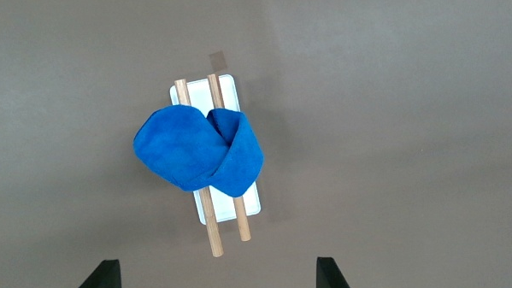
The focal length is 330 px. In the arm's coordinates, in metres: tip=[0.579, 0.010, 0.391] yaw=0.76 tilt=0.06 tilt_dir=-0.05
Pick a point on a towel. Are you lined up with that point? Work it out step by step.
Towel: at (196, 150)
Going straight down, the gripper lands at: (224, 174)
Gap right in the image ≈ -0.033 m
Gap up in the image ≈ 0.022 m
Image right, in the arm's axes = (cos(yaw), sin(yaw)) = (cos(0.76), sin(0.76)) = (0.725, 0.689)
Image up, in the arm's axes = (-sin(yaw), cos(yaw)) = (-0.689, 0.725)
Move = gap right × image right + gap up × image up = -0.033 × (0.725, 0.689) + 0.022 × (-0.689, 0.725) = (-0.039, -0.007) m
Goal = tip + move = (0.579, 0.010) + (-0.039, -0.007) = (0.540, 0.003) m
Distance to move = √((-0.039)² + (-0.007)²) = 0.040 m
Lined up (within 0.02 m)? 0.040 ≥ 0.02, so no
